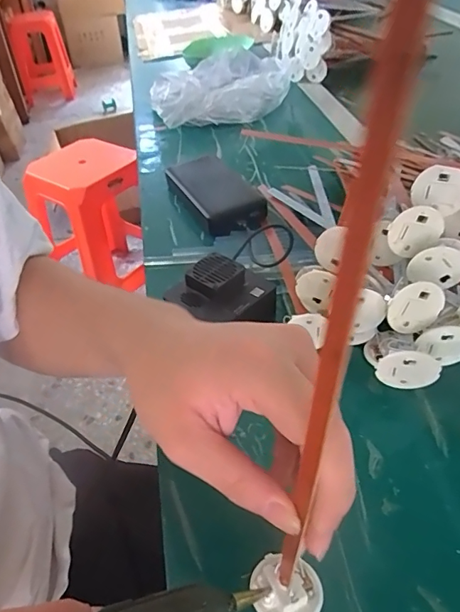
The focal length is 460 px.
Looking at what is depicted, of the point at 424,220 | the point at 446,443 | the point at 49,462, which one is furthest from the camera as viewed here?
the point at 49,462

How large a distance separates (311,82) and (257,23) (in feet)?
1.776

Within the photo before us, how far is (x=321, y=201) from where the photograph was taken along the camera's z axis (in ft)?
1.654

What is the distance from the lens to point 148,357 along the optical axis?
8.70 inches

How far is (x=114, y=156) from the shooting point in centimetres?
145.7

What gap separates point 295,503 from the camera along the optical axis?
185 mm

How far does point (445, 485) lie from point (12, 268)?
1.054 feet

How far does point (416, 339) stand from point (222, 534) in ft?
0.620

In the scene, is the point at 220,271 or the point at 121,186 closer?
the point at 220,271

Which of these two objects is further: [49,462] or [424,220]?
[49,462]

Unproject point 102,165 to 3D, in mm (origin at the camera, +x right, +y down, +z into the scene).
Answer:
(-404, -437, 1451)

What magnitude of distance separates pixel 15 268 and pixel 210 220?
25.3 cm

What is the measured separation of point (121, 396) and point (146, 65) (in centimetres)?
87.0

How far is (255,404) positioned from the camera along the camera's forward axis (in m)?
0.178

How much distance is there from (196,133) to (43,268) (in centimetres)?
49.9

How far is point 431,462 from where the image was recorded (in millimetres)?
307

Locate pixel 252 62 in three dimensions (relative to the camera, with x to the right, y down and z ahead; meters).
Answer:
(0.035, -0.415, 0.836)

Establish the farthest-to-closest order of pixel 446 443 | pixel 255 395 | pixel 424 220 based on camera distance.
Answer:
pixel 424 220
pixel 446 443
pixel 255 395

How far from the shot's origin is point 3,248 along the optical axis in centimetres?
30.9

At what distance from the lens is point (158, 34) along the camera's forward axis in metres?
1.337

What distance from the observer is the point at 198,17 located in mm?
1488

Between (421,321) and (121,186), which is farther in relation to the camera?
(121,186)

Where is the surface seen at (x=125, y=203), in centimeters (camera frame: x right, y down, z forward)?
(-45.6, -43.8, 199.7)
